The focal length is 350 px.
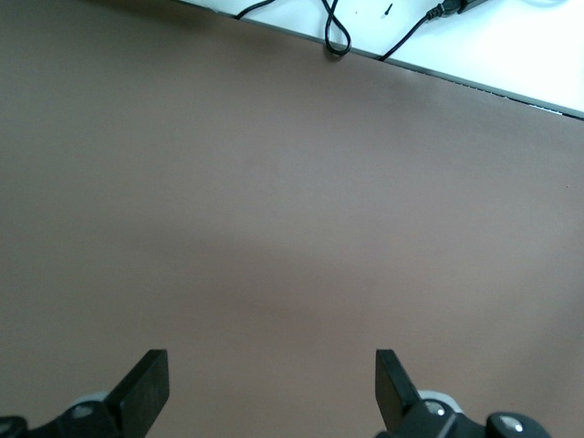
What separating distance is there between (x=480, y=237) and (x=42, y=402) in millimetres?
734

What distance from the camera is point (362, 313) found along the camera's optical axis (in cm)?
55.5

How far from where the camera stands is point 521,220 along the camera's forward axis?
561 millimetres

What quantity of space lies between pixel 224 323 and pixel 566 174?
23.42 inches

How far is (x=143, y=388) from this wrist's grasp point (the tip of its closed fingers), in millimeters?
58

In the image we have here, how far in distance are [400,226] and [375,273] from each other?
0.08 metres

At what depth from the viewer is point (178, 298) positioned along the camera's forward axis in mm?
547

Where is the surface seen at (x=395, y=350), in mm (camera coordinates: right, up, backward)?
(159, -202, -557)

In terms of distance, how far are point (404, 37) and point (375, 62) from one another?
0.224 ft

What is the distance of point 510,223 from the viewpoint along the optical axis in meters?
0.56

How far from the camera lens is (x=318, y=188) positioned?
1.809ft

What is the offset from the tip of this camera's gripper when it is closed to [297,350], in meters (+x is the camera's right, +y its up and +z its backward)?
(0.015, -0.139, -0.390)

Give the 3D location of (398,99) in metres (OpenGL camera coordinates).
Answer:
(0.163, 0.196, -0.557)

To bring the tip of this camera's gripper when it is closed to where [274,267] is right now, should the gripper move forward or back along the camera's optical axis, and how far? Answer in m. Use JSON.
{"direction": "forward", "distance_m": 0.386}

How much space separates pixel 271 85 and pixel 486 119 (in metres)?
0.35

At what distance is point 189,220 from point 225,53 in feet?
0.87

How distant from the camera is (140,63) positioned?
1.780 ft

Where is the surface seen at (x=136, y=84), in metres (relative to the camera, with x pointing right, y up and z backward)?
(-0.245, 0.214, -0.542)

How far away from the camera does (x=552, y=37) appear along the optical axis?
22.67 inches

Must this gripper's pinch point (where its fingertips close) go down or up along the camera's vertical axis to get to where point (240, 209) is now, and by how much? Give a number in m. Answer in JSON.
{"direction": "up", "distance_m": 0.083}

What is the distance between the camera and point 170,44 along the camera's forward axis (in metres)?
0.55

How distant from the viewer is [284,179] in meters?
0.55
